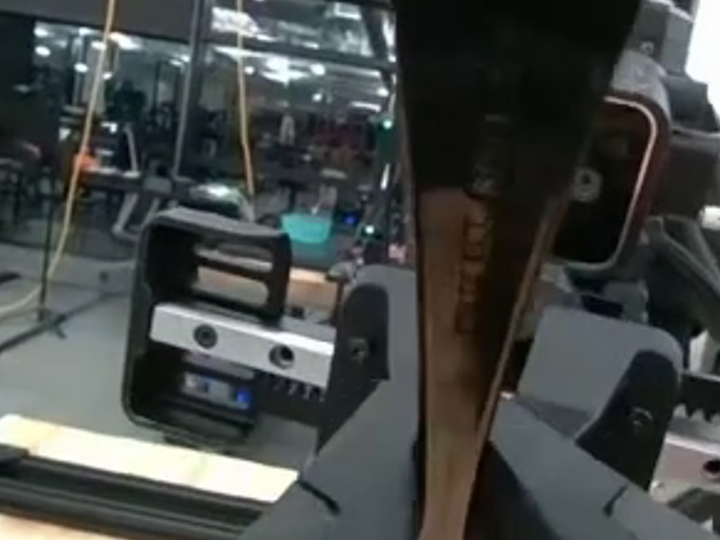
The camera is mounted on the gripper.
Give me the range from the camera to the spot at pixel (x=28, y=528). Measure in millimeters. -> 620 millimeters.
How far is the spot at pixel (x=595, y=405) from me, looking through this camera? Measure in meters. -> 0.156 meters.
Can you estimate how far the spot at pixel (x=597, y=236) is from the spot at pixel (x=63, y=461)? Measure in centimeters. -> 63.5 centimeters.
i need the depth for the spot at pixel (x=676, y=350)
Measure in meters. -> 0.162 meters.
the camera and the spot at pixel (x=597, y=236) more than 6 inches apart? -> Yes.
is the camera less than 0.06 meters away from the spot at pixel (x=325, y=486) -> No.
